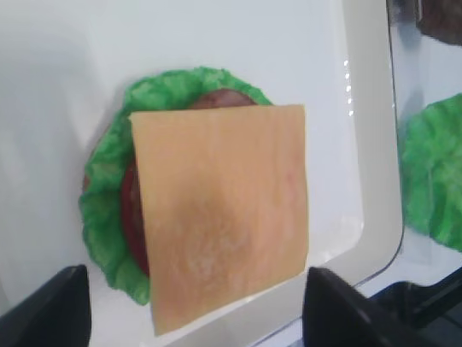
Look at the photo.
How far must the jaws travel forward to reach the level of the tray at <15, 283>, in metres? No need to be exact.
0.05
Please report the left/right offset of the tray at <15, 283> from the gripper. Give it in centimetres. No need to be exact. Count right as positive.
-8
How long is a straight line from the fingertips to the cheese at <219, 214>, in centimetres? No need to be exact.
5
